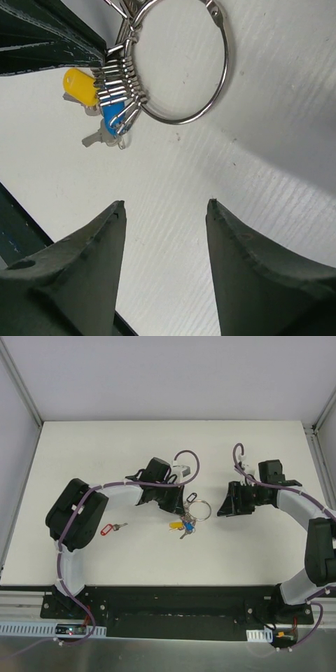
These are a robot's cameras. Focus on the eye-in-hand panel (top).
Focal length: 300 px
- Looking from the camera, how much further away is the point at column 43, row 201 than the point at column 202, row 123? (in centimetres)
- 16cm
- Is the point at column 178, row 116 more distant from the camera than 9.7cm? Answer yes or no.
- yes
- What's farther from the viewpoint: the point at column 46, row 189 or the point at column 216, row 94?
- the point at column 46, row 189
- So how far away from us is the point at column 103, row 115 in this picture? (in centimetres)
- 24cm
